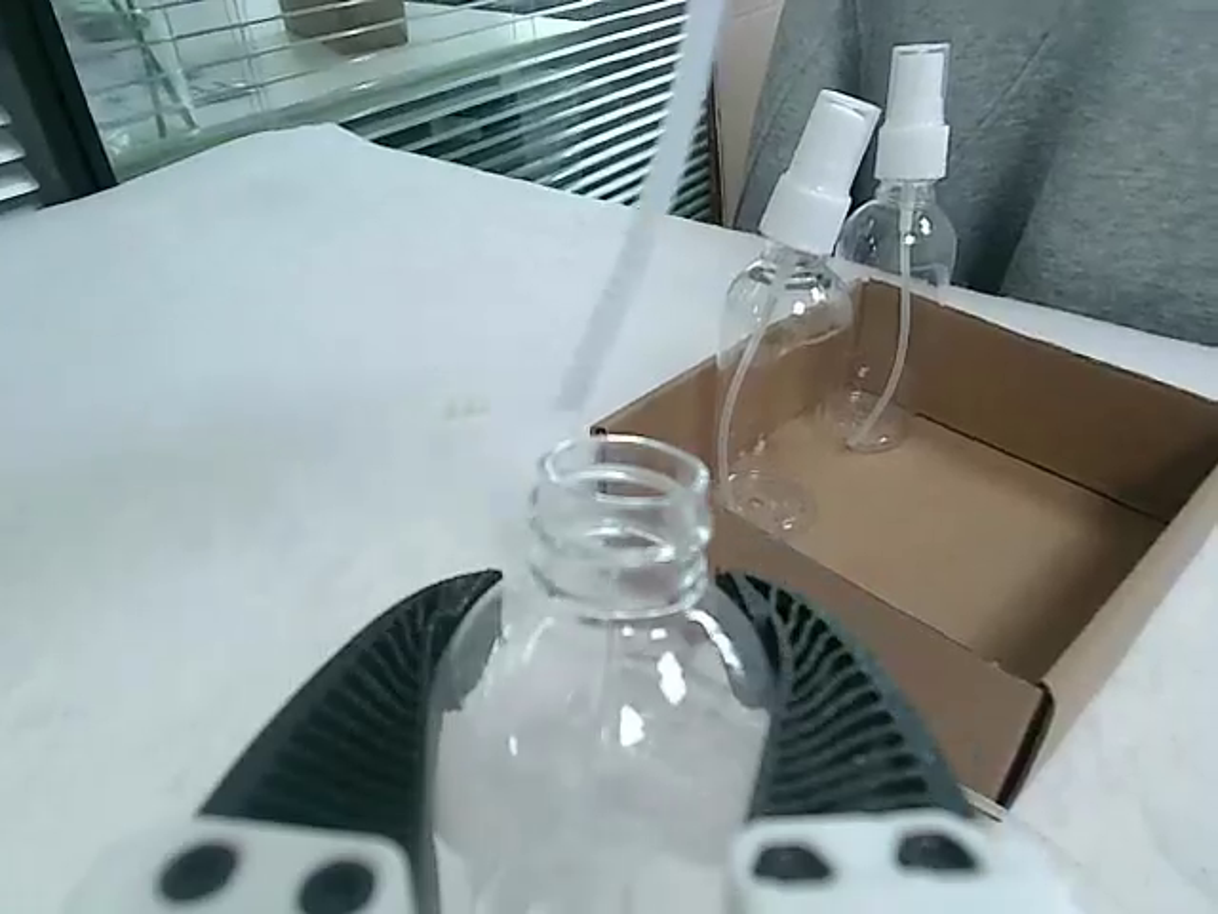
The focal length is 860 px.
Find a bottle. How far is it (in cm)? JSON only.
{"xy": [899, 233], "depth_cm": 32.8}
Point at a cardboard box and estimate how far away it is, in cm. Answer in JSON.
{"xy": [1000, 553], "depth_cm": 32.3}
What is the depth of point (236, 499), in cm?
35.6
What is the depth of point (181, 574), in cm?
32.1
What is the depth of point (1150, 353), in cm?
45.3
